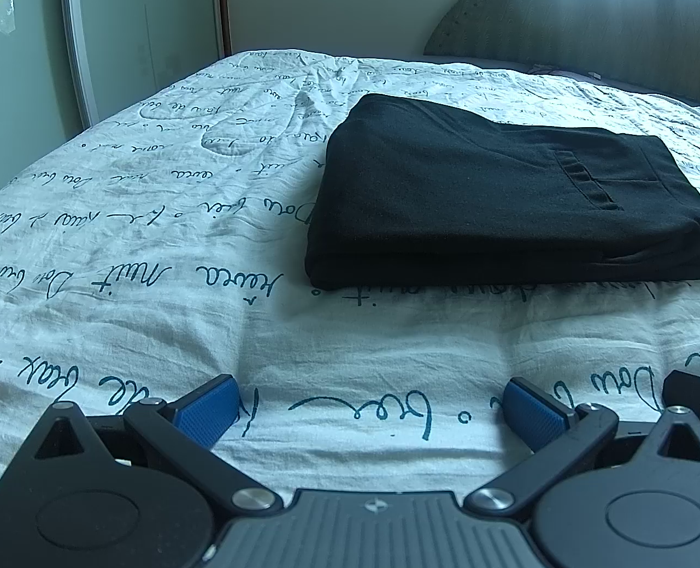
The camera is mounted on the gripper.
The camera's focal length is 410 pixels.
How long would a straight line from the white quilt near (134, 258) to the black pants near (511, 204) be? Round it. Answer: Approx. 8 inches.
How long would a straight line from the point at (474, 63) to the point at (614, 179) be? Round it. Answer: Approx. 50 inches.
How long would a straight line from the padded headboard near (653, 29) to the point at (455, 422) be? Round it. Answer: Approx. 66 inches.
